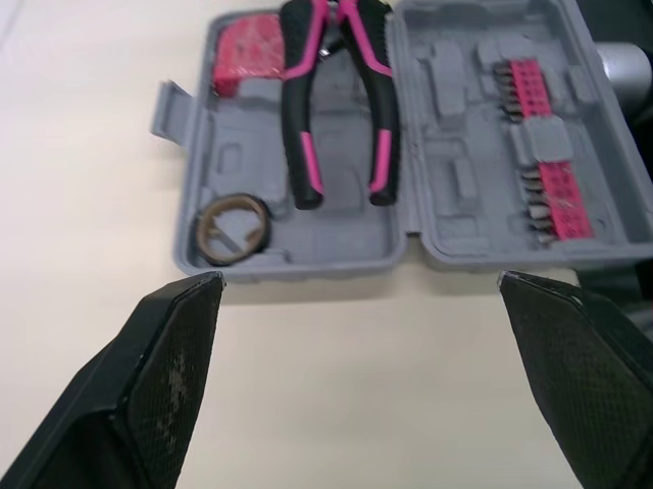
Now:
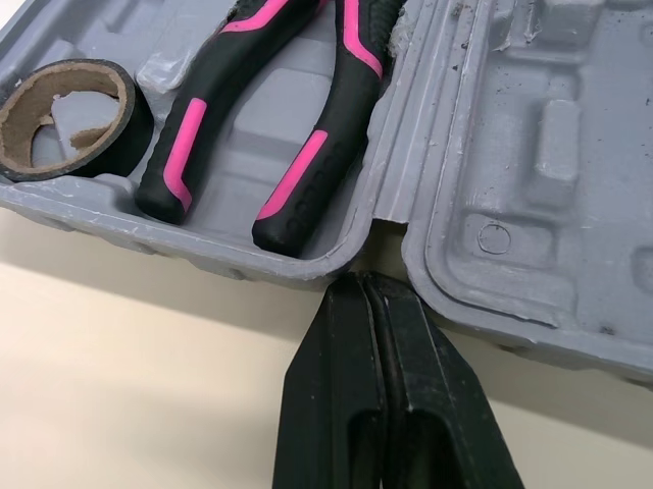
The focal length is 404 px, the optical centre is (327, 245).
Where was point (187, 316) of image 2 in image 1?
[324, 302]
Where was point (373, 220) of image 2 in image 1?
[406, 233]
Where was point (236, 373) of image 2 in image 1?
[359, 319]
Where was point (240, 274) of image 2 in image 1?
[351, 273]
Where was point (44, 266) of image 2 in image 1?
[232, 302]
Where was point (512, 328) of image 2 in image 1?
[473, 260]
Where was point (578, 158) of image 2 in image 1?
[475, 184]
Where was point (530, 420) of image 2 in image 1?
[488, 297]
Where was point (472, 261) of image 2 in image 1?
[447, 239]
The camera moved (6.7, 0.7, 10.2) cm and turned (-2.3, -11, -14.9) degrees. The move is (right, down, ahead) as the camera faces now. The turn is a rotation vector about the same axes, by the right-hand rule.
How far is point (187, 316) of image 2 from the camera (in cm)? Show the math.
In image 1: (324, 302)
Lens distortion: small
Corrected for the turn = (324, 302) rotated by (2.3, 11, 14.9) degrees = (389, 294)
Shift in x = 389 - 187 = 202 px
Pixels from centre = 389 - 327 = 62 px
Depth = (focal length * move right - pixels from centre * move ahead) / shift = (404 * 6.7 - 62 * 10.2) / 202 = (2706.8 - 632.4) / 202 = 2074.4 / 202 = 10.3 cm
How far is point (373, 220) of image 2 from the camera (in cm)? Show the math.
In image 1: (406, 233)
Lens distortion: small
Corrected for the turn = (406, 233) rotated by (2.3, 11, 14.9) degrees = (493, 248)
Shift in x = 493 - 373 = 120 px
Pixels from centre = 493 - 327 = 166 px
Depth = (focal length * move right - pixels from centre * move ahead) / shift = (404 * 6.7 - 166 * 10.2) / 120 = (2706.8 - 1693.2) / 120 = 1013.6 / 120 = 8.4 cm
